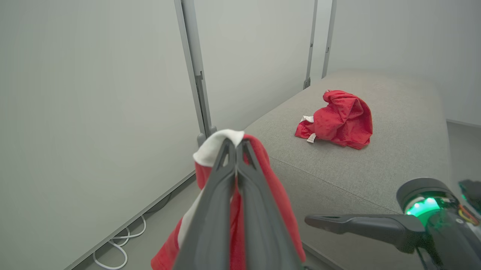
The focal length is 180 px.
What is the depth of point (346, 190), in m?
0.392
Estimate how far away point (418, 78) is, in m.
0.961
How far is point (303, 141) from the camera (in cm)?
51.0
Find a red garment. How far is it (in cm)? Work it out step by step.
Position in the image: (341, 126)
Edges: (332, 141), (342, 91)
Apparent size = sqrt((342 - 332)**2 + (141 - 91)**2) = 51 px
Real size ~ 13.1 cm
Depth = focal length * real size / apparent size = 180 * 13.1 / 51 = 46.2 cm
